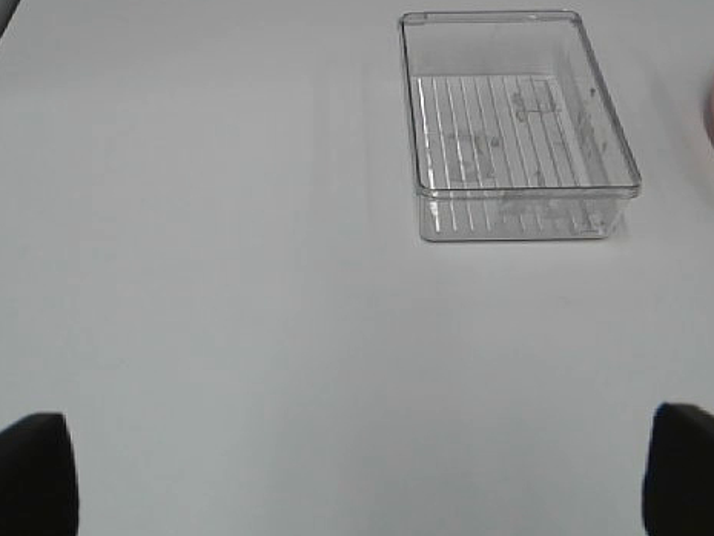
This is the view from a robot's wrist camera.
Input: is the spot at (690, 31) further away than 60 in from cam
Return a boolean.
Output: false
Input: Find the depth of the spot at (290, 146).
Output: approximately 21.0 in
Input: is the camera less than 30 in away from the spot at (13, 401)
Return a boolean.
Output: true
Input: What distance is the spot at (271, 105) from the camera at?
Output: approximately 22.2 in
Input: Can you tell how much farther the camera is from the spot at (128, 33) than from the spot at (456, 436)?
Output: approximately 9.0 in
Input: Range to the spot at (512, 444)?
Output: approximately 15.3 in
